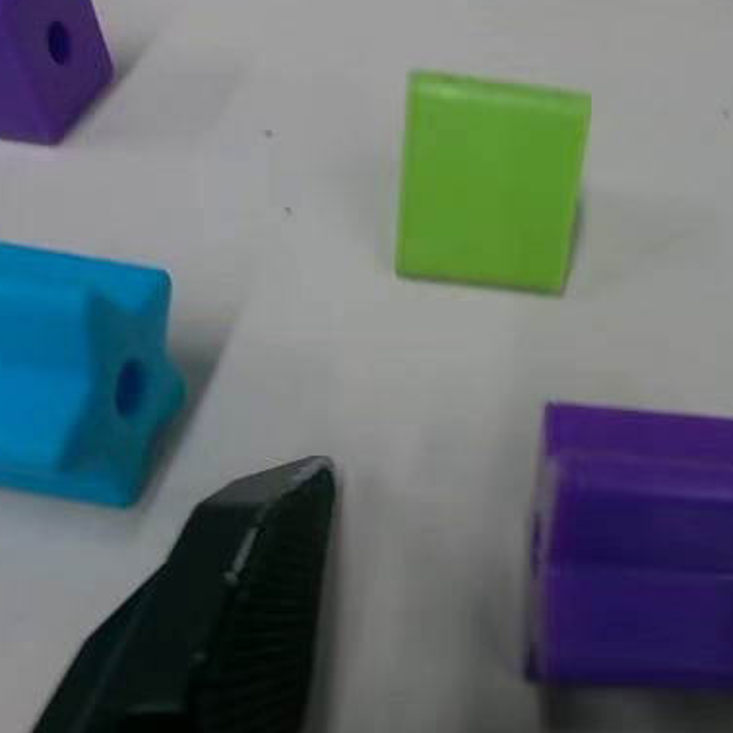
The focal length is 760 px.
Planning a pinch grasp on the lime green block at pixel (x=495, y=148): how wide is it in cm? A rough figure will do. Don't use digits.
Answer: three centimetres
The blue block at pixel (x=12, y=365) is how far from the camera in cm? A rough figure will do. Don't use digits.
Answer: nine centimetres
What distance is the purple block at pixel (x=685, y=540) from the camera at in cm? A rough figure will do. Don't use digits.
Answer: eight centimetres
